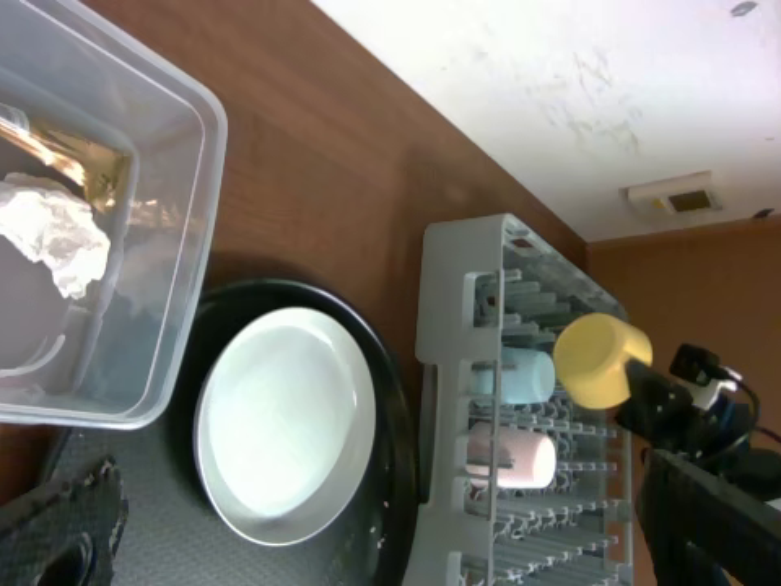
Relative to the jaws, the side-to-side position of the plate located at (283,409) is eighty-five millimetres left.
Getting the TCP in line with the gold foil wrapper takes one hundred seventy-four millimetres left and three millimetres up.
